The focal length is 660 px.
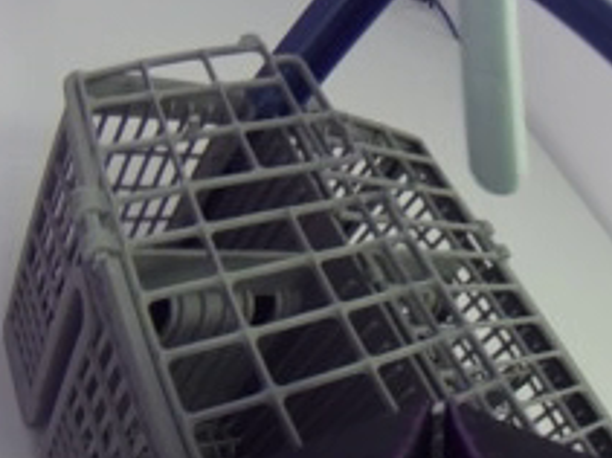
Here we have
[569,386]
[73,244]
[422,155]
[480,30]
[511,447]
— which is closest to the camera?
[511,447]

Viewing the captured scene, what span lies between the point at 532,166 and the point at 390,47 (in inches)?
7.99

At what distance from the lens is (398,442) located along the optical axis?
0.078m

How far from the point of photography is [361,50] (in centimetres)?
64.4

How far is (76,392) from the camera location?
167 mm

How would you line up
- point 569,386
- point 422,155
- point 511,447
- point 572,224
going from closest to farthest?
point 511,447, point 569,386, point 422,155, point 572,224

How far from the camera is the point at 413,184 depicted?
234 mm

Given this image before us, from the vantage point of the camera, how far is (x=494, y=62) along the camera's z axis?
0.377 ft

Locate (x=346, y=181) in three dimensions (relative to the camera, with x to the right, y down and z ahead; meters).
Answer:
(0.013, -0.015, 0.207)

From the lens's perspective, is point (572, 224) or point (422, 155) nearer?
point (422, 155)

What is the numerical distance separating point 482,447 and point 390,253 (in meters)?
0.121

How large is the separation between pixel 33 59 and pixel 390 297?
0.293m

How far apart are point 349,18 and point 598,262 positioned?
0.501m

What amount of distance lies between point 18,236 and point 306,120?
15.3 centimetres

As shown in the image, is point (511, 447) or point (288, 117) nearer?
point (511, 447)

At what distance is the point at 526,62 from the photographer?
77.8 cm

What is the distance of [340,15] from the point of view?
0.631 ft

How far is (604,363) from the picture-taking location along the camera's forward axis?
471 mm

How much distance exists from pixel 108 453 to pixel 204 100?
4.35 inches

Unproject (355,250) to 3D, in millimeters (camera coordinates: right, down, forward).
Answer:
(14, 6, 184)

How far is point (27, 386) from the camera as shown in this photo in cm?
21.5

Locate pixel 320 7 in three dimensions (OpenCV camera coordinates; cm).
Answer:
(0.3, -6.8, 19.5)

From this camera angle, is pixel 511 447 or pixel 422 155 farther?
pixel 422 155
